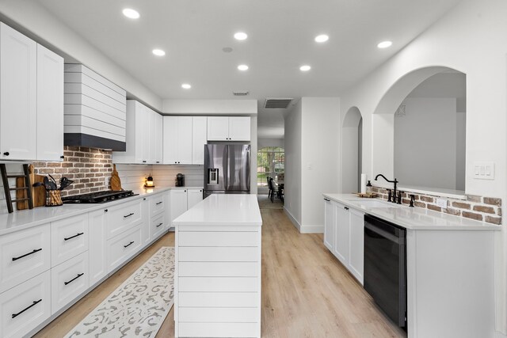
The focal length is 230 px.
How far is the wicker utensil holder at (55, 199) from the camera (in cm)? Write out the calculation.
Edge pixels: (54, 190), (54, 206)
True size: about 16.4 cm
Size in pixels = 206 - 190 = 16 px
Depth = focal length * true size / size in pixels = 230 * 16.4 / 16 = 235.7 cm
